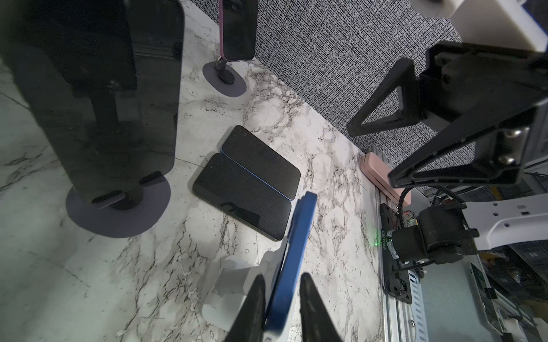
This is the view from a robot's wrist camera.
The nearer to the camera, of the surface at <450, 89> and the surface at <386, 78>, is the surface at <450, 89>.
The range from the camera to the surface at <104, 323> is 164mm.
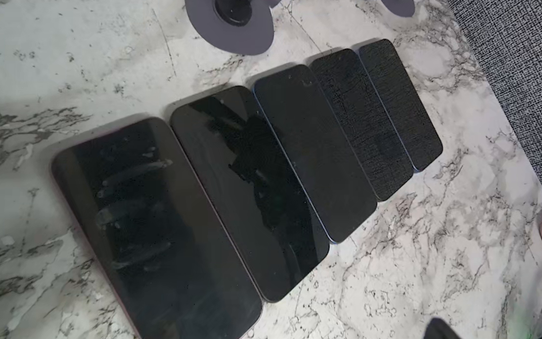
The nearer to the camera, of the surface at <26, 84> and the surface at <228, 53>, is the surface at <26, 84>.
The range from the camera to the surface at <418, 239> is 325mm.
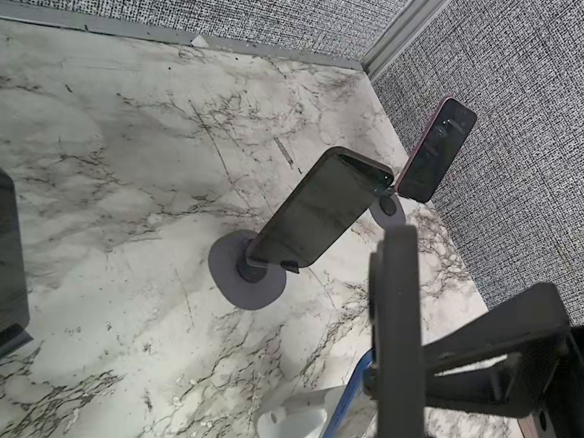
The nearer to the camera, of the surface at <339, 183> and the surface at <478, 373>, is the surface at <478, 373>.
The range from the camera to the surface at <55, 226> is 384mm.
